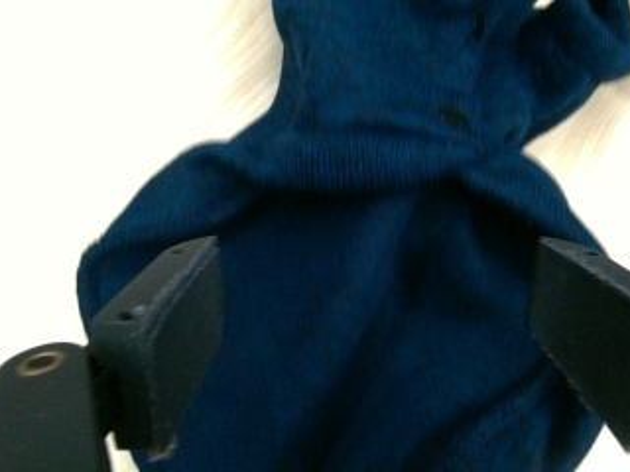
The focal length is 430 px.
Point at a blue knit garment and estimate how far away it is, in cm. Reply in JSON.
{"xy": [375, 201], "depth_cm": 19.1}
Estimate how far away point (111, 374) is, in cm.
6.6
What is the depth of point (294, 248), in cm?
18.9
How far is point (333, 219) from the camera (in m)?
0.191
